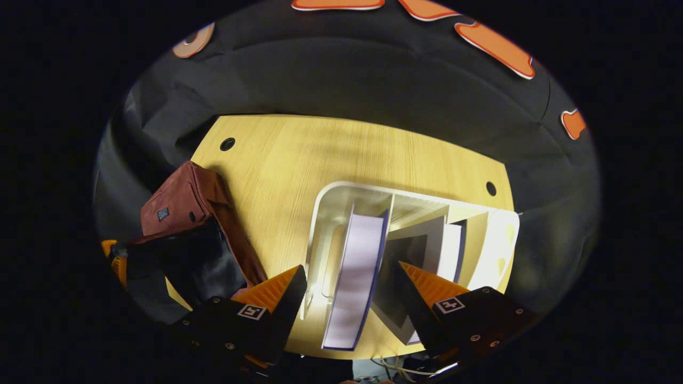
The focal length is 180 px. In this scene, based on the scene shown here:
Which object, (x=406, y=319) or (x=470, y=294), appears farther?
(x=406, y=319)

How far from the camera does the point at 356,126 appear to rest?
389mm

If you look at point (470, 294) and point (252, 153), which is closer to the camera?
point (470, 294)

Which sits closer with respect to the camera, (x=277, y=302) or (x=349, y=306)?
(x=277, y=302)

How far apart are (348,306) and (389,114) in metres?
0.405

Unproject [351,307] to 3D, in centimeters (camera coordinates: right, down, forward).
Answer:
(1.1, 9.1, 12.1)

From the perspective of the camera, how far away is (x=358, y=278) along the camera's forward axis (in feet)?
0.419

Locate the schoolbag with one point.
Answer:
(181, 202)

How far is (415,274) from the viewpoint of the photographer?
11.9 cm

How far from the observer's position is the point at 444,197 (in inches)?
14.61

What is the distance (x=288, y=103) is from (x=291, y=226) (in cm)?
33.0

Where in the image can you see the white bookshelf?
(325, 213)

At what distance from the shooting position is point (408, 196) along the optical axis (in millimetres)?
179

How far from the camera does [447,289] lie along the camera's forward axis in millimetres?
88

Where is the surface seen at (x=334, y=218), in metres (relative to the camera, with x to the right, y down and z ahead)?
(-0.007, 0.020, 0.321)

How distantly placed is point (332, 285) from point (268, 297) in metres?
0.238

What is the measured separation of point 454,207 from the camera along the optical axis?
195 mm

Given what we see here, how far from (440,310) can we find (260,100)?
0.497 m

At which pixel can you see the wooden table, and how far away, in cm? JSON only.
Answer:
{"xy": [320, 154], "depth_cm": 36.8}

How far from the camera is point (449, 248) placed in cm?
12.3

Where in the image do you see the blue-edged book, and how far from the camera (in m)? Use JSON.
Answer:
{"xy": [357, 266], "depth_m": 0.130}
